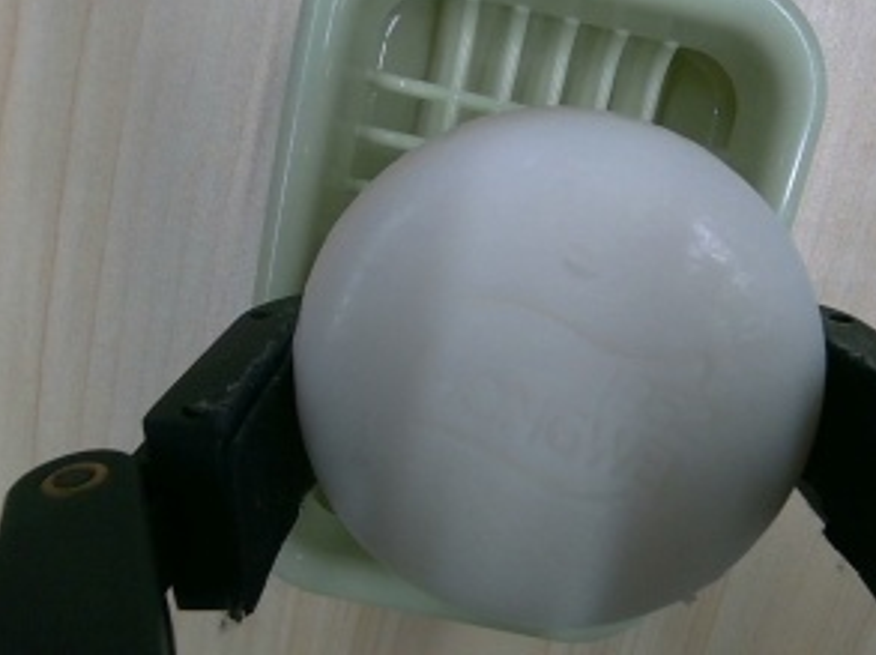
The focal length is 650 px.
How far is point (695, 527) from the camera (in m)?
0.07
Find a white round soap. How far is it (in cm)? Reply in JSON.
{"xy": [560, 333], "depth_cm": 7.0}
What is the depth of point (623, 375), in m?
0.07
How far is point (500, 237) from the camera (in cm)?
6.9
